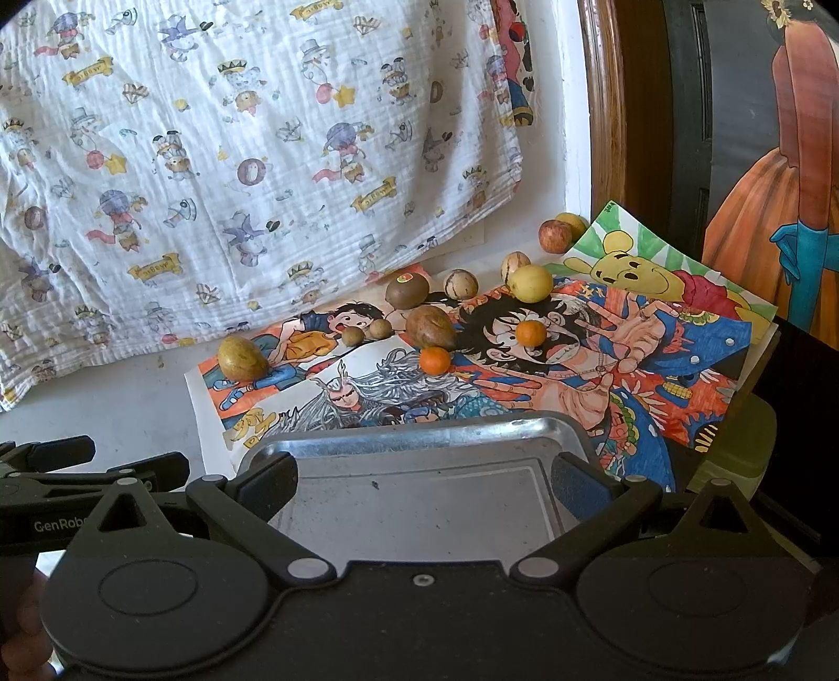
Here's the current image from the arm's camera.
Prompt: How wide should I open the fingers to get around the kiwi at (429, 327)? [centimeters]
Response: 5.9

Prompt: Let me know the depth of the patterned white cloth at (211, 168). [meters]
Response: 0.382

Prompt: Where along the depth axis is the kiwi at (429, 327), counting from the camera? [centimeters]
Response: 44.2

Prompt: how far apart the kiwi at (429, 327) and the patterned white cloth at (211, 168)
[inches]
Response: 13.1

